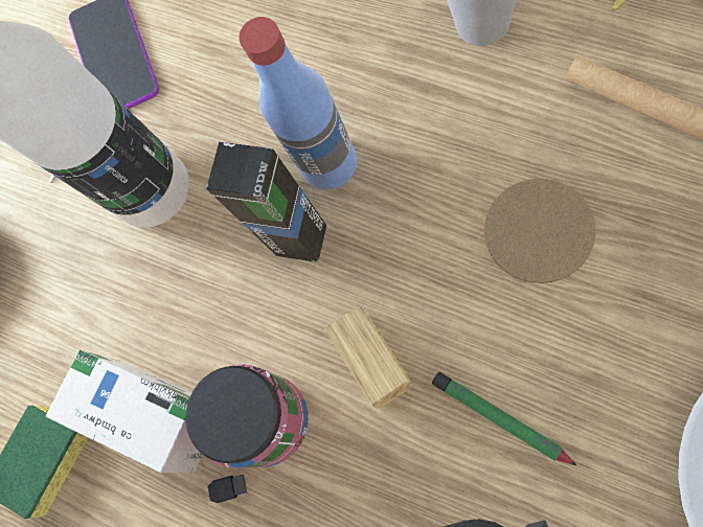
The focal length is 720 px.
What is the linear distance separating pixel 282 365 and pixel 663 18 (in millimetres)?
516

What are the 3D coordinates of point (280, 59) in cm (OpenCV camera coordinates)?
(-5.2, -15.2, 53.5)

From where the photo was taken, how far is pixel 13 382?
74.1 cm

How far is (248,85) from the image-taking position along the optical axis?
2.567 ft

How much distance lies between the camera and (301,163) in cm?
67.4

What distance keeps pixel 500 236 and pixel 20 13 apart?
2.061 feet

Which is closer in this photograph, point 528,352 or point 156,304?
point 528,352

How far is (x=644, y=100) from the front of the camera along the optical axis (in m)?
0.669

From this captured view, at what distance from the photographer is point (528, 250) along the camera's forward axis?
67.2 centimetres

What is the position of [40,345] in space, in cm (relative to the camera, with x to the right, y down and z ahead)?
(-31.7, 8.4, 74.6)

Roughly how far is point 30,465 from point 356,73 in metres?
0.501

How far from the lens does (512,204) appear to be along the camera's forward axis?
2.254 feet

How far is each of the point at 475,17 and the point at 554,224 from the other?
0.698 ft

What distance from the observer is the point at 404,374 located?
627 millimetres

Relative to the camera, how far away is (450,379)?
64.8 cm

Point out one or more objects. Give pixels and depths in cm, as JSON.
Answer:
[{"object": "sponge", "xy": [33, 463], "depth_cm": 68.1}, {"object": "bottle", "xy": [54, 112], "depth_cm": 54.8}, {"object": "plug", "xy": [226, 488], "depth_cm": 66.1}, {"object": "block", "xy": [368, 358], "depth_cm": 63.6}]
